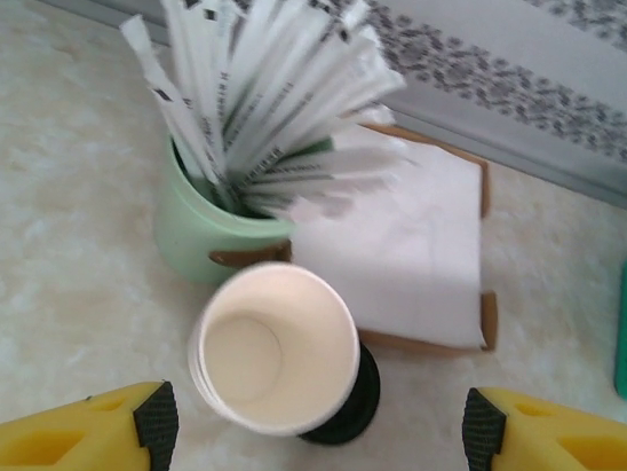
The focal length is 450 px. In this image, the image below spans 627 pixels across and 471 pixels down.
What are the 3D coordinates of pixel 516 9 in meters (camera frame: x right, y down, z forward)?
(0.192, -0.213, 0.424)

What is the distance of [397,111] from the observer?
0.562 meters

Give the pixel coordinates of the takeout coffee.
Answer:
[348,405]

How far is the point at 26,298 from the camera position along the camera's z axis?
0.339 m

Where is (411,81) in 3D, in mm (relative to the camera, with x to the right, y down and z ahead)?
(114, -178, 525)

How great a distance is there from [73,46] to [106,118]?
0.079 m

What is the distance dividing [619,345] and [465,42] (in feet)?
1.342

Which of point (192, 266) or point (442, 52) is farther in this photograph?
point (442, 52)

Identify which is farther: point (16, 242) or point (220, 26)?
point (16, 242)

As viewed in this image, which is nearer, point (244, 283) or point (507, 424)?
point (507, 424)

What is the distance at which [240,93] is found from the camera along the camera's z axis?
290 mm

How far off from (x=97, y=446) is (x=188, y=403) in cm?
31.4

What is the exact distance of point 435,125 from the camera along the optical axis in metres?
0.576

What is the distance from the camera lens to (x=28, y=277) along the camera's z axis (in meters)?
0.344

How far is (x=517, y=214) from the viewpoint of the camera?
56.1cm

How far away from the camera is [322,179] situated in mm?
268

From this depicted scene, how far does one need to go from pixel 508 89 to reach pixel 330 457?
1.438 ft

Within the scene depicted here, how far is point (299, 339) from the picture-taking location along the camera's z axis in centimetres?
31.4
